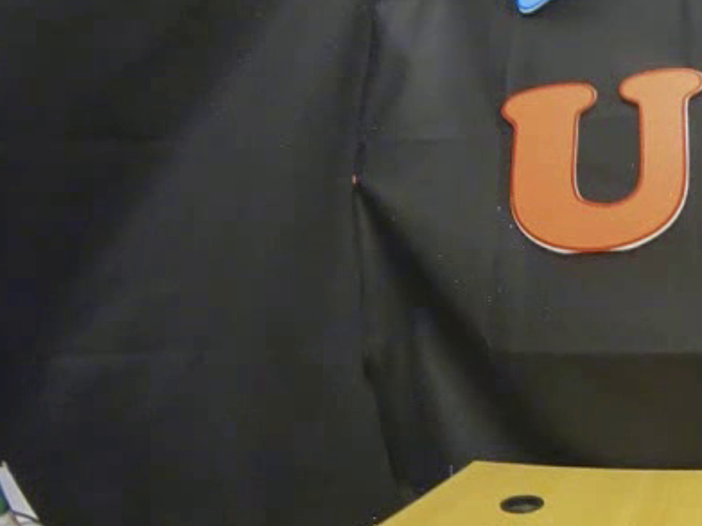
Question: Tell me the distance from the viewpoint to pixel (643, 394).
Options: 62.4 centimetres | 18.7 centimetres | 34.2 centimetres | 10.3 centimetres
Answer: 62.4 centimetres

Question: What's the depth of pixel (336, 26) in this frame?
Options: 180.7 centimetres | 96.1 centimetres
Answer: 96.1 centimetres

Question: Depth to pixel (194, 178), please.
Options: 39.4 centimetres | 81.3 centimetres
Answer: 81.3 centimetres

